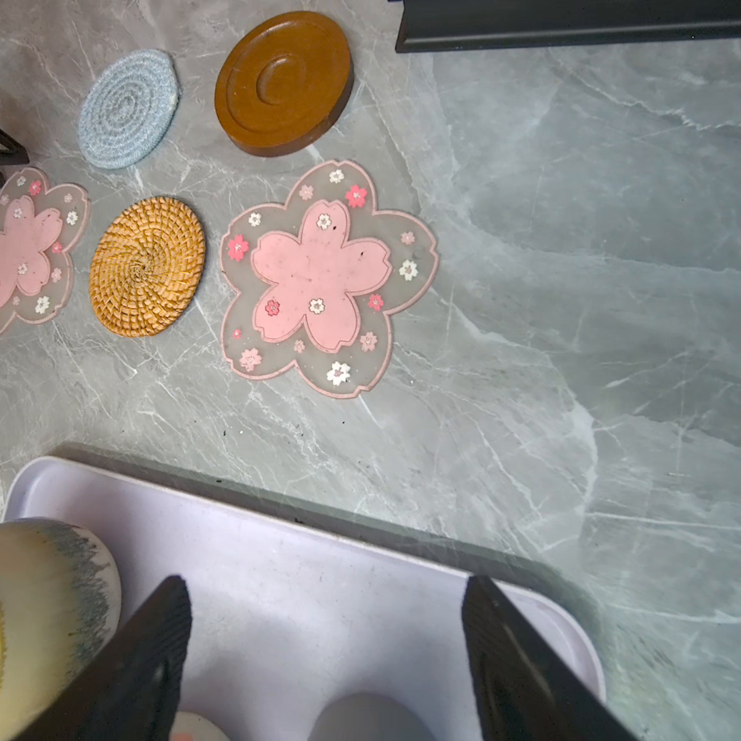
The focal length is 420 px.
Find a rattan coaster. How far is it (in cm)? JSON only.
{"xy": [147, 263], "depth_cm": 32.1}
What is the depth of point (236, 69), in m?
0.328
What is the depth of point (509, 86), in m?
0.267
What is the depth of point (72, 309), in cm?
34.3
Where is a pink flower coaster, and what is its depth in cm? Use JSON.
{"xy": [328, 263], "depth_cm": 28.0}
